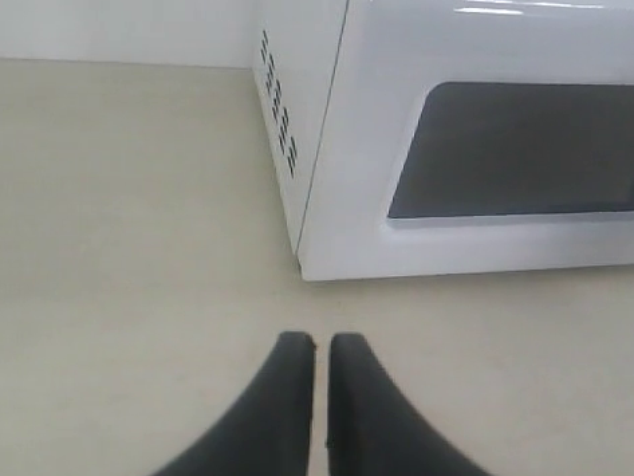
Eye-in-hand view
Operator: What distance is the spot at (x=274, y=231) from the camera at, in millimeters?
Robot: 560 millimeters
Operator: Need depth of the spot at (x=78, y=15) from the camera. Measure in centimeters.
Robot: 63.3 centimeters
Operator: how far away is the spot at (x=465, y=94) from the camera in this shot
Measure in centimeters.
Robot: 39.8 centimeters
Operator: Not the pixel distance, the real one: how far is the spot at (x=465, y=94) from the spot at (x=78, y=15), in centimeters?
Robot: 41.3 centimeters
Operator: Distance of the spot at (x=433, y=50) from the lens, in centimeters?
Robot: 36.7 centimeters
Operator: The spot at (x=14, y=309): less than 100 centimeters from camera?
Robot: Yes
